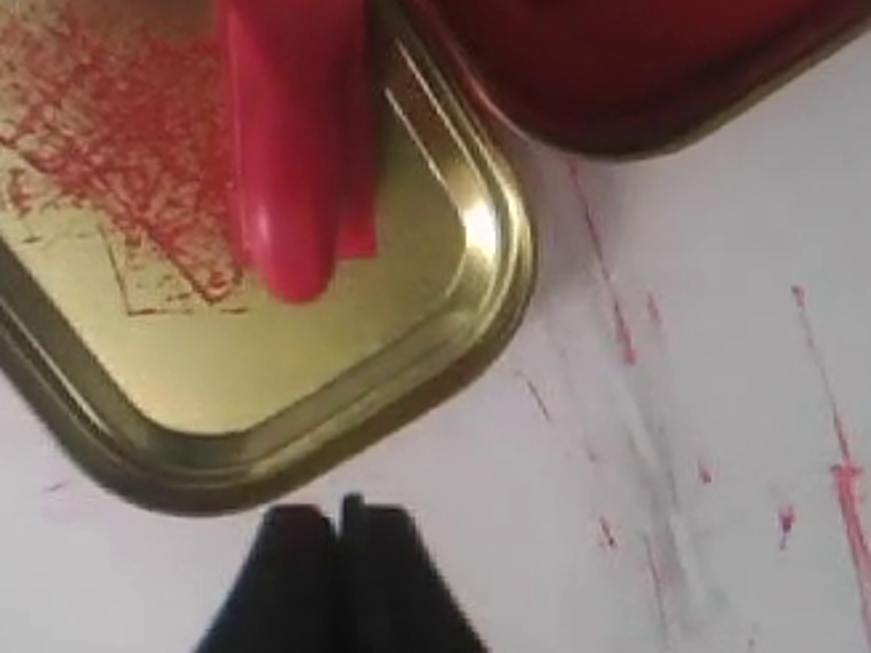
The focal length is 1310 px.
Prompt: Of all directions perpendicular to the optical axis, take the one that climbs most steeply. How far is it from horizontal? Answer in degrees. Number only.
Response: 22

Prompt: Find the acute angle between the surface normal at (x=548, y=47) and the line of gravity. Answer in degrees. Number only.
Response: 30

